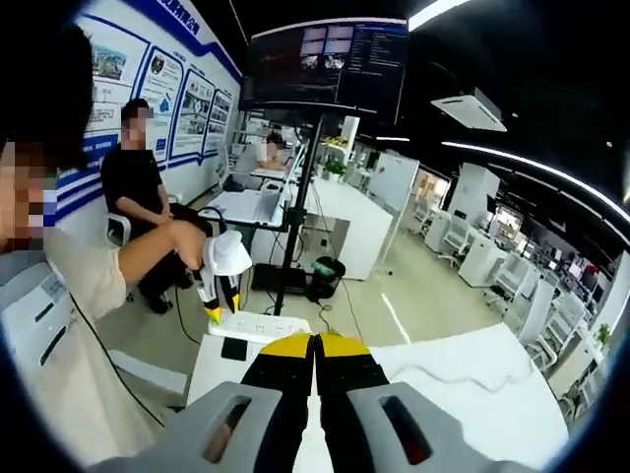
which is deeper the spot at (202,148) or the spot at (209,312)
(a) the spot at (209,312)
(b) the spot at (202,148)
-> b
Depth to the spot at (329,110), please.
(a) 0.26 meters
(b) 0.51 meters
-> b
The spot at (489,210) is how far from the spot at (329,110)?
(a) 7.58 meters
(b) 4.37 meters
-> b
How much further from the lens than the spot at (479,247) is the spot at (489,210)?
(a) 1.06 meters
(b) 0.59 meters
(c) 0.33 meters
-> b
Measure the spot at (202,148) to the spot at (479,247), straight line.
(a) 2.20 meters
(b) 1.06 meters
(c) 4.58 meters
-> c
